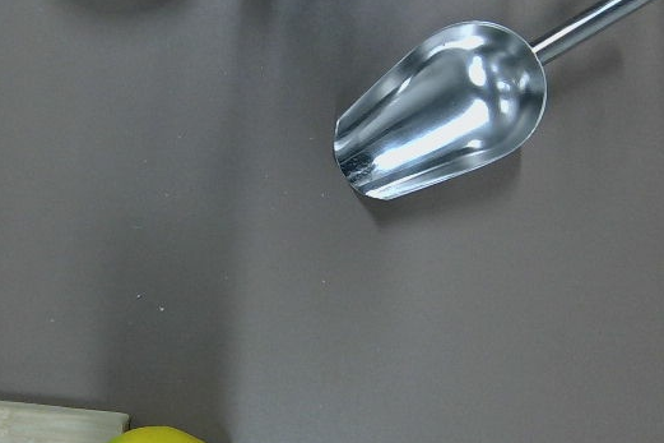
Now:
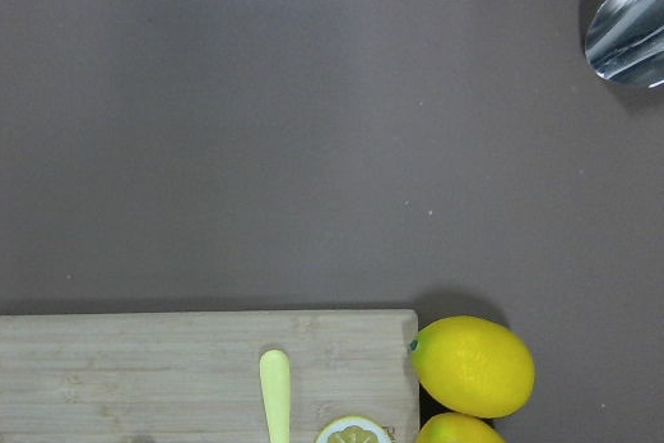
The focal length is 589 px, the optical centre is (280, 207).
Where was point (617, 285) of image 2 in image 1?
[354, 409]
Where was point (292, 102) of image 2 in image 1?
[35, 179]
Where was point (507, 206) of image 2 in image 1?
[244, 309]
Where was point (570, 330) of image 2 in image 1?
out of view
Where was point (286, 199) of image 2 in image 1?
[13, 278]
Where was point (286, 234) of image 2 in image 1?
[7, 315]
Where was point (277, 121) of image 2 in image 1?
[16, 197]
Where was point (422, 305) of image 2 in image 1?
[140, 409]
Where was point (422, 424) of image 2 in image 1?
out of view
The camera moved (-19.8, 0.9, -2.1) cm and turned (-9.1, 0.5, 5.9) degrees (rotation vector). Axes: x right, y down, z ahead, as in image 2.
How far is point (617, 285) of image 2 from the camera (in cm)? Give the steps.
In image 1: (354, 409)
Lens distortion: small
Without the rotation = (354, 409) rotated by (9.1, -0.5, -5.9) degrees = (361, 301)
Parallax in x = 361 - 617 = -256 px
Pixels from centre = 361 - 280 = 81 px
Depth = (focal length · move right - pixels from centre · move ahead) / parallax = (589 · (-19.8) - 81 · (-2.1)) / (-256) = (-11662.2 - (-170.1)) / (-256) = -11492.1 / (-256) = 44.9 cm
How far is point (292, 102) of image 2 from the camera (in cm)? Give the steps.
In image 1: (35, 179)
Lens distortion: small
Without the rotation = (35, 179) rotated by (9.1, -0.5, -5.9) degrees = (18, 110)
Parallax in x = 18 - 292 = -274 px
Pixels from centre = 18 - 280 = -262 px
Depth = (focal length · move right - pixels from centre · move ahead) / parallax = (589 · (-19.8) - (-262) · (-2.1)) / (-274) = (-11662.2 - 550.2) / (-274) = -12212.4 / (-274) = 44.6 cm
